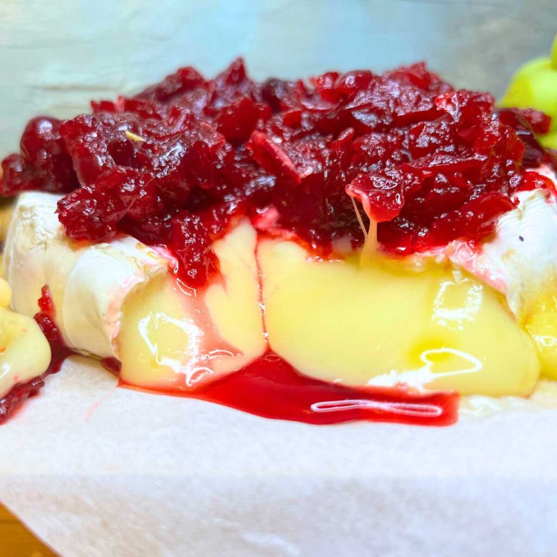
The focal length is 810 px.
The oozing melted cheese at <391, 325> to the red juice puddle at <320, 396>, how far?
19 mm
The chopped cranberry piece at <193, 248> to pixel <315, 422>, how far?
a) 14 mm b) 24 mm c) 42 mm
c
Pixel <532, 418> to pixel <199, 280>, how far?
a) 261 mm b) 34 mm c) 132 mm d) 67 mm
d
